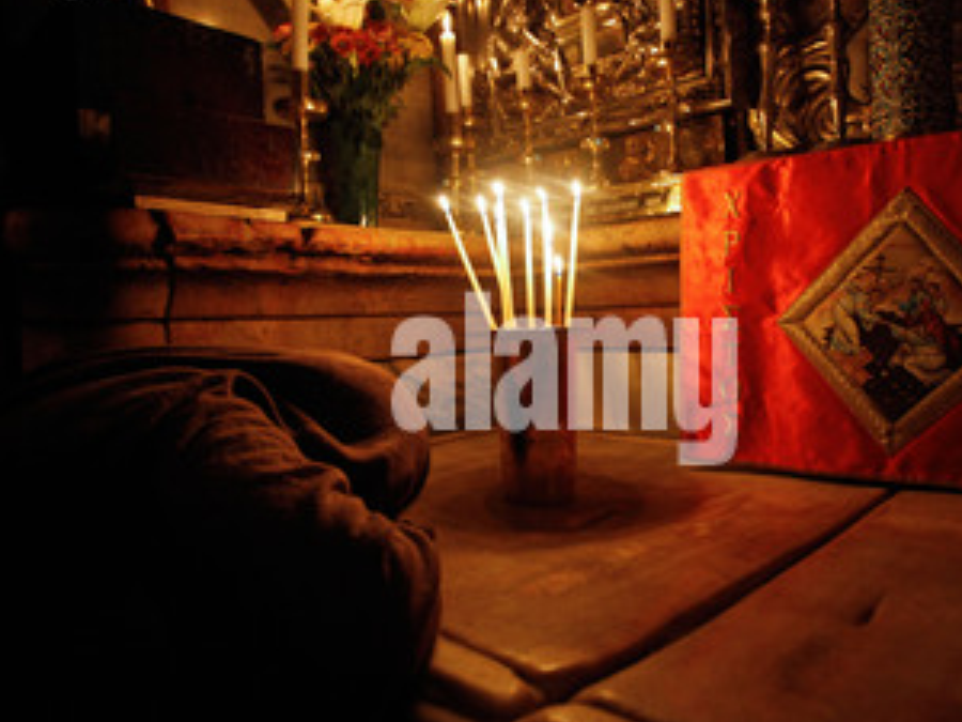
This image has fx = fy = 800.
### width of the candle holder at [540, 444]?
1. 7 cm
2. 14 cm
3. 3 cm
1

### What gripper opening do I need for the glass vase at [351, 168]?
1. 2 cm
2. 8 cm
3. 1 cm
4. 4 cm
2

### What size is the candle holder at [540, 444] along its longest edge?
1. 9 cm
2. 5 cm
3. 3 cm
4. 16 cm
4

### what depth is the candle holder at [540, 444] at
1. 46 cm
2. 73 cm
2

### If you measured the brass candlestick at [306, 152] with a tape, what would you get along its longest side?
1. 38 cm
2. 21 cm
2

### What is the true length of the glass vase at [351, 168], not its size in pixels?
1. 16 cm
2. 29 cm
1

